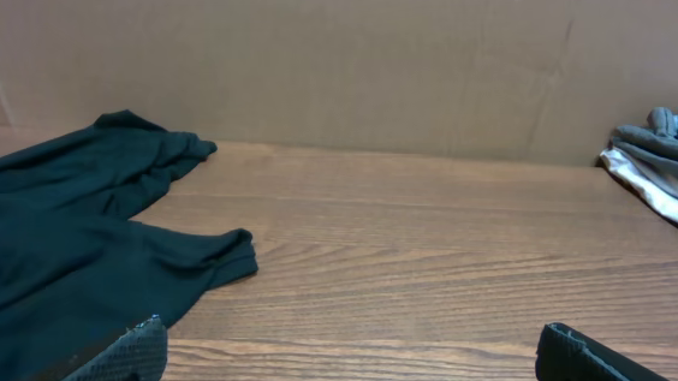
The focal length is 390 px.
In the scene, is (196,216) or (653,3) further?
(653,3)

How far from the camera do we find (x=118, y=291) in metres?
0.31

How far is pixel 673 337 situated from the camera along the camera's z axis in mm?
328

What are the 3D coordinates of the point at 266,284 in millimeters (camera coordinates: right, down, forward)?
(-64, 84, 350)

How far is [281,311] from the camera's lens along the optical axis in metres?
0.32

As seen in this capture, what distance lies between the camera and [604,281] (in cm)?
38.9

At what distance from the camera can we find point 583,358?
7.5cm

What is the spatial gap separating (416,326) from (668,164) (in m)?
0.50

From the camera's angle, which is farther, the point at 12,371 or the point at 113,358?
the point at 12,371

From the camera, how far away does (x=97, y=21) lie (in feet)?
1.72

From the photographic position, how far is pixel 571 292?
0.37m

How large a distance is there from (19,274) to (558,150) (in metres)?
0.74

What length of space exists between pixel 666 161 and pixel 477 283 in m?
0.41

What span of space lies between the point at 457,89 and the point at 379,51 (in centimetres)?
13.8

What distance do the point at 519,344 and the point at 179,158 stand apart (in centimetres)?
44.5

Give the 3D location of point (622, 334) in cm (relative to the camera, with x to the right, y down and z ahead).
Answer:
(24.9, 12.7, 32.6)

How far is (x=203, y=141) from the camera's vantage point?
561mm

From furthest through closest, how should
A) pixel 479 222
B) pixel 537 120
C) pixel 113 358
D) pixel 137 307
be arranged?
pixel 537 120 → pixel 479 222 → pixel 137 307 → pixel 113 358

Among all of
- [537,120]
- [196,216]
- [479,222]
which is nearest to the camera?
[196,216]

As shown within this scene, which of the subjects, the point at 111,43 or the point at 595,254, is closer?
the point at 595,254

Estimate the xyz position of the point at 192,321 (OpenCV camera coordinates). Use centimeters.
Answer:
(-11.4, 10.2, 30.6)

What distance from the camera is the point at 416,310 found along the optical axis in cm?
33.5

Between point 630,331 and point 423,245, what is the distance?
20.0 centimetres
